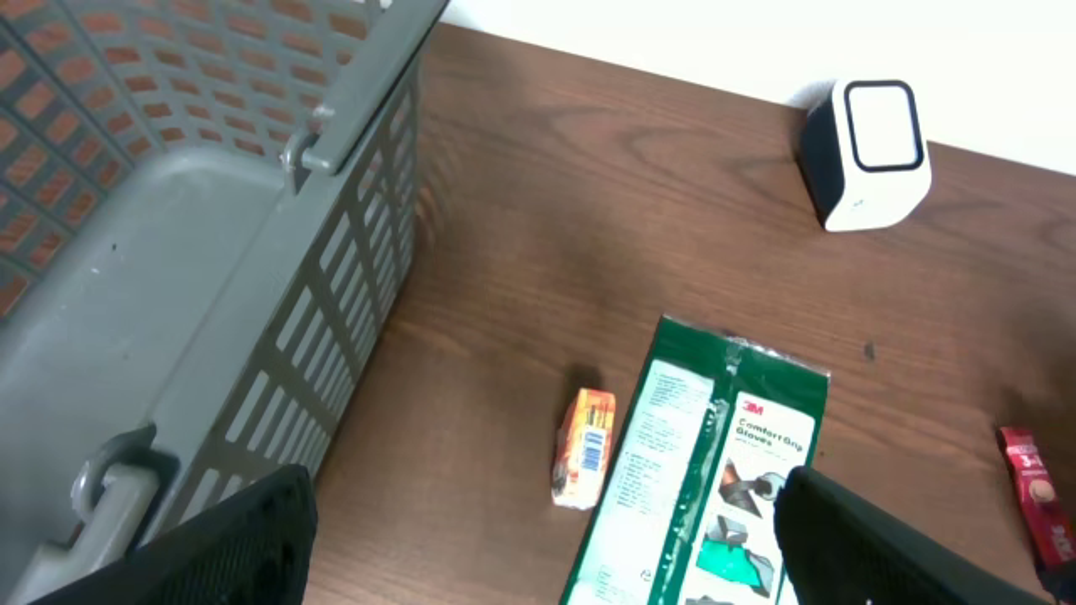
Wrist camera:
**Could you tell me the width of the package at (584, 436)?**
About 3.5 cm.

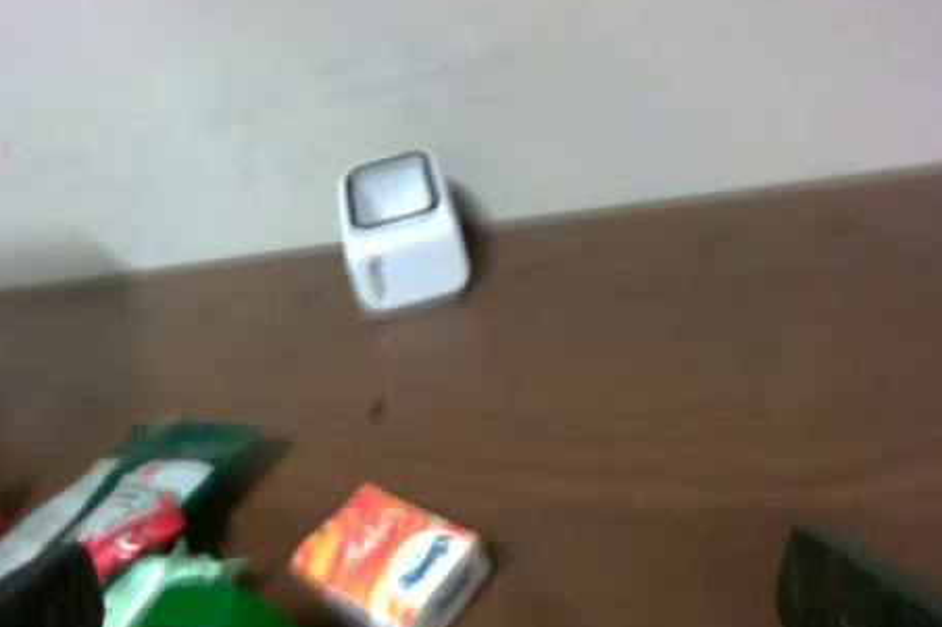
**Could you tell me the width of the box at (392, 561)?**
About 7.1 cm.

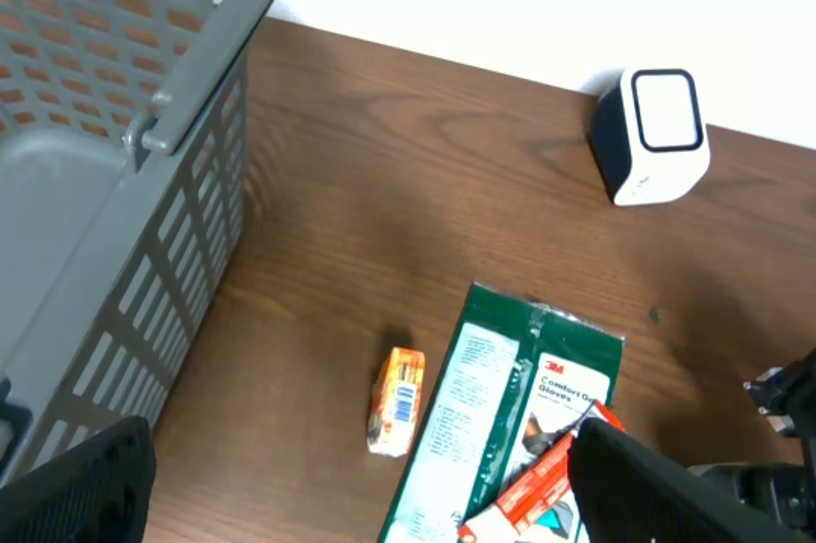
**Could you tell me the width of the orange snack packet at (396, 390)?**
About 3.4 cm.

